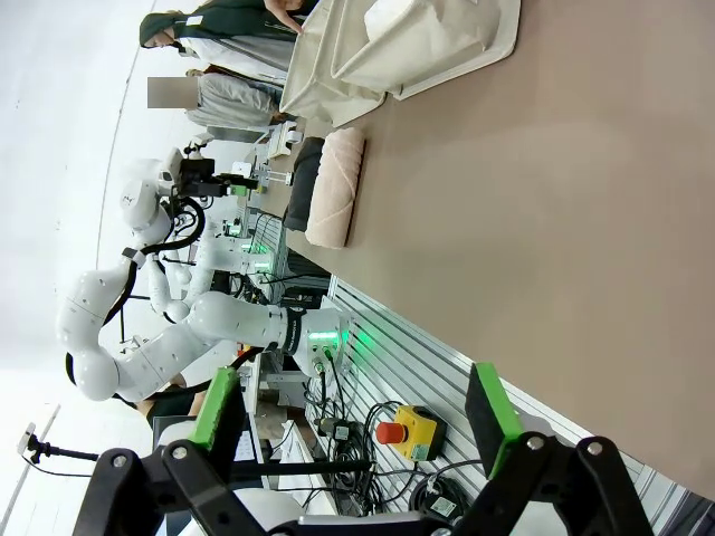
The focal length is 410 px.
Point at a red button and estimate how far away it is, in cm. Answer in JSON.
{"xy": [391, 432], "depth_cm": 62.0}
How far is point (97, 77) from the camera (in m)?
3.936
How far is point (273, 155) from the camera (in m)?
2.346
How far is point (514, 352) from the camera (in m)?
0.340
